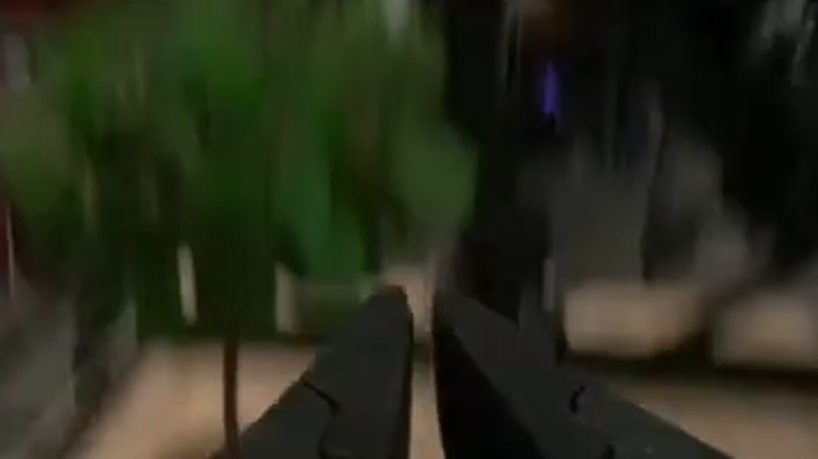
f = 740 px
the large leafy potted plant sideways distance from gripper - Left 61 mm
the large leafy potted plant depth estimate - 286 mm
